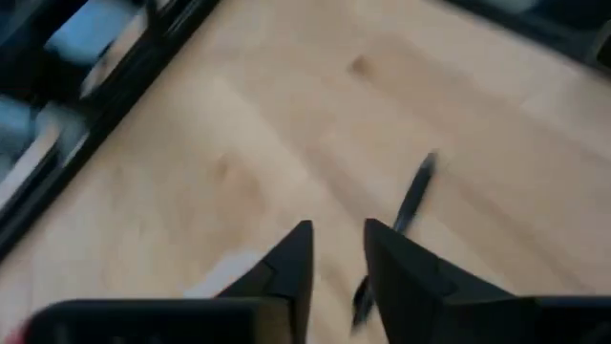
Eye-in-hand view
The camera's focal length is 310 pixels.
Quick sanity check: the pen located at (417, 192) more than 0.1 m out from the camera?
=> Yes
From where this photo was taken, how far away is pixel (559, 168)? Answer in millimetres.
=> 204 mm
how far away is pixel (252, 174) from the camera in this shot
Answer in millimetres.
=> 321 mm
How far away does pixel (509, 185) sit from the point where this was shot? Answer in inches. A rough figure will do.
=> 8 in
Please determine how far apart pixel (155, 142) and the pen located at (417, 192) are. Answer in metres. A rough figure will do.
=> 0.35 m
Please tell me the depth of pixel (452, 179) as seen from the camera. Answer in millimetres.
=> 232 mm
